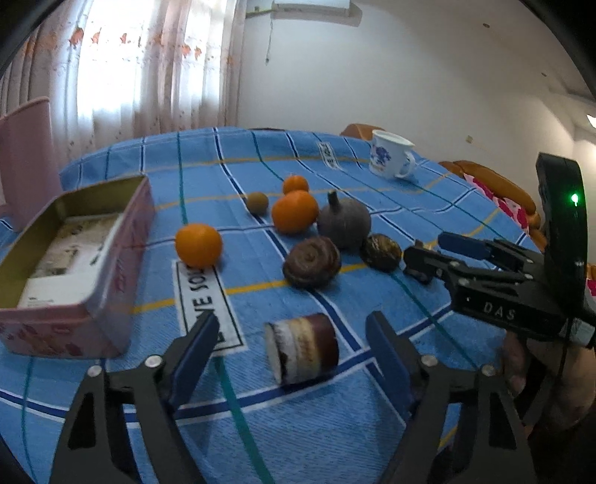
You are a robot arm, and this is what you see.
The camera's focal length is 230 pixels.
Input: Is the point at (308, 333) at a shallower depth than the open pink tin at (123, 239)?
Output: Yes.
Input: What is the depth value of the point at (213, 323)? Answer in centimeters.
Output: 10.6 cm.
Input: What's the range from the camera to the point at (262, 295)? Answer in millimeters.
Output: 156 mm.
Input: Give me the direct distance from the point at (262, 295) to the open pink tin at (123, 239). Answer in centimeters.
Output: 11.1 cm.
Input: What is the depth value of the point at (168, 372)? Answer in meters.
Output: 0.065 m.
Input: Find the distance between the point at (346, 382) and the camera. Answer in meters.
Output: 0.109 m.
